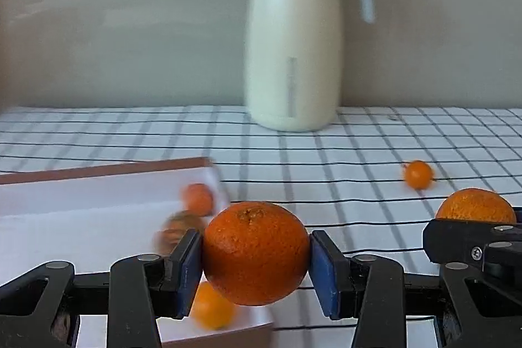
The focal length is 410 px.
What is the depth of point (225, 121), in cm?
59.0
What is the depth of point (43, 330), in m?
0.065
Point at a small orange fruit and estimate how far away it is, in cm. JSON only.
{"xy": [255, 246], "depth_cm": 13.0}
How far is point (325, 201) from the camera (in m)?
0.406
